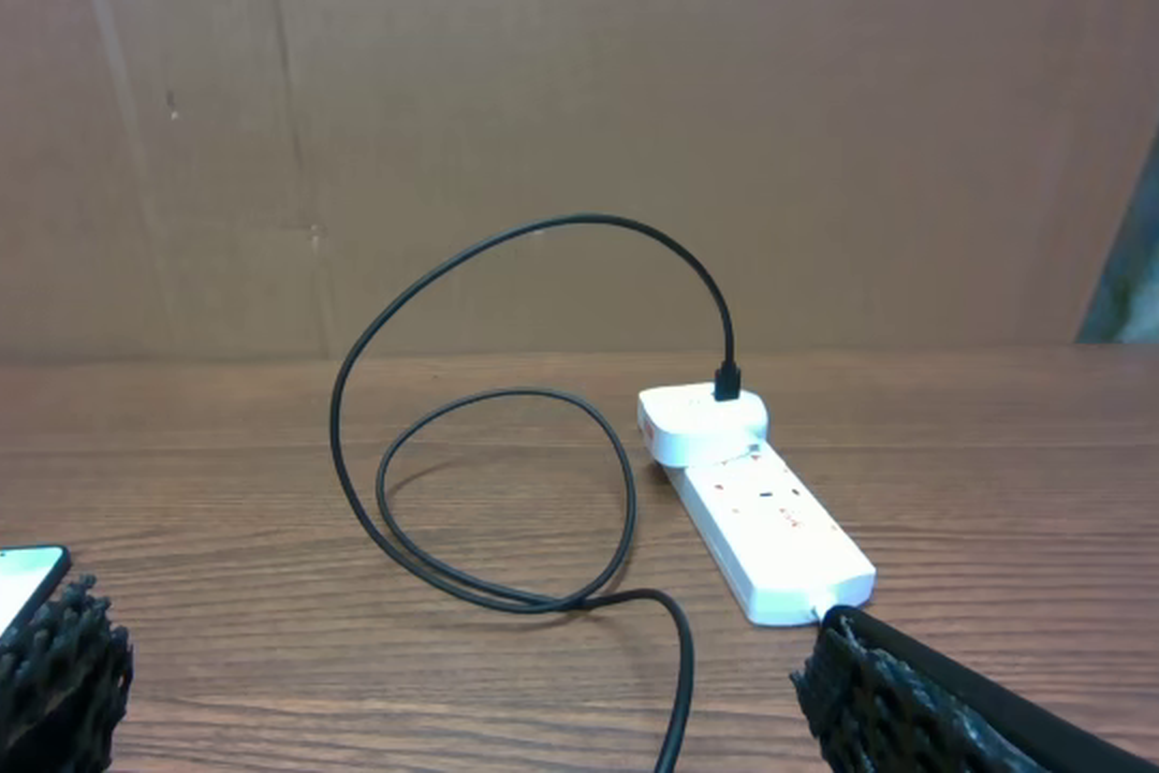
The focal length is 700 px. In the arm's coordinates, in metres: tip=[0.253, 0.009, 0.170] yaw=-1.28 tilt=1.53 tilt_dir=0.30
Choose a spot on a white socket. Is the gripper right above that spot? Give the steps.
White socket: at (756, 512)
Where the gripper would land: below the image
Offset right in the image: about 0.139 m
Offset up in the image: about 0.232 m
Image right, in the arm's axes = (cos(yaw), sin(yaw)) = (cos(-1.28), sin(-1.28)) = (0.287, -0.958)
Image up, in the arm's axes = (-sin(yaw), cos(yaw)) = (0.958, 0.287)
Move = offset right * image right + offset up * image up = 0.139 * (0.287, -0.958) + 0.232 * (0.958, 0.287) = (0.262, -0.067) m
Goal = tip + move = (0.253, 0.009) + (0.262, -0.067) = (0.515, -0.058) m
Distance to move = sqrt(0.262^2 + (-0.067)^2) = 0.270 m
Lined up (within 0.02 m)? 0.270 >= 0.02, so no
